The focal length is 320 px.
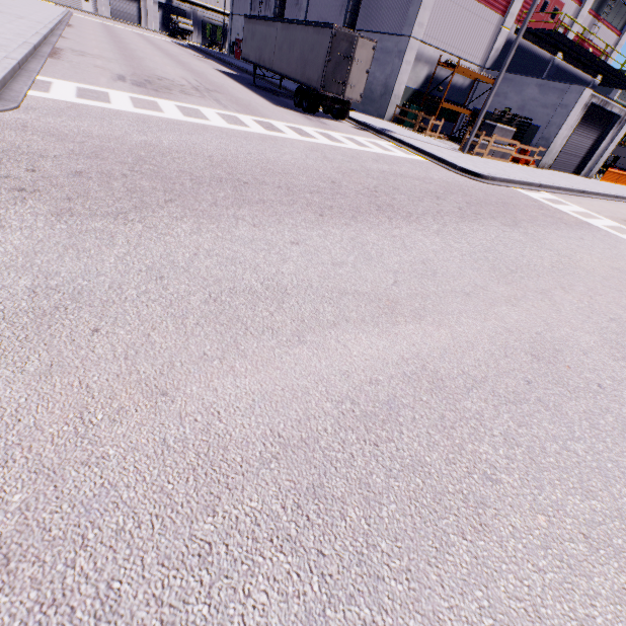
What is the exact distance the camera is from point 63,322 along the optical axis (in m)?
2.81

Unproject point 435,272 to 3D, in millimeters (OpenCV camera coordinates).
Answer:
(2054, -673, 5423)

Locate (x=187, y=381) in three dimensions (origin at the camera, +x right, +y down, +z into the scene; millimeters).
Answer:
(-1013, 554, 2643)

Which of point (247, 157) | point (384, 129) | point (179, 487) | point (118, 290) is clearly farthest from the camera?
point (384, 129)

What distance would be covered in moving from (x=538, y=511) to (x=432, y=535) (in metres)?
0.98

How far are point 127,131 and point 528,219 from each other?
38.4ft

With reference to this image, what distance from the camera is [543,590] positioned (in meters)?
2.06

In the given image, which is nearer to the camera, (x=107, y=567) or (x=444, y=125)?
(x=107, y=567)

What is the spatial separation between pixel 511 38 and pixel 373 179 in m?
26.3

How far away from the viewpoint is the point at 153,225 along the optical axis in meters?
4.46

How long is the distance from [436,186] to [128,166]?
9208 mm

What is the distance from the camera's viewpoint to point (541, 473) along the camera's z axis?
2.75m

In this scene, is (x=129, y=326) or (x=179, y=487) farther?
(x=129, y=326)

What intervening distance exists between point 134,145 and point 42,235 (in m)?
4.25

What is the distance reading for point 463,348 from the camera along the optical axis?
3.90 metres

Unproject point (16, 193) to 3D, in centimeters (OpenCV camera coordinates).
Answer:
(-389, -156, 426)

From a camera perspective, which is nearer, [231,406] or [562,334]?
[231,406]

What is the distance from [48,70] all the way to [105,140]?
7643 millimetres

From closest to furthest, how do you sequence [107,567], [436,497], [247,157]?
[107,567], [436,497], [247,157]

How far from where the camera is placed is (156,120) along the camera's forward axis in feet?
29.7

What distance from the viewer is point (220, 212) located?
17.4 ft

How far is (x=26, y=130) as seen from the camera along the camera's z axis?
20.1 ft

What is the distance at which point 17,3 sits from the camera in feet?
95.6
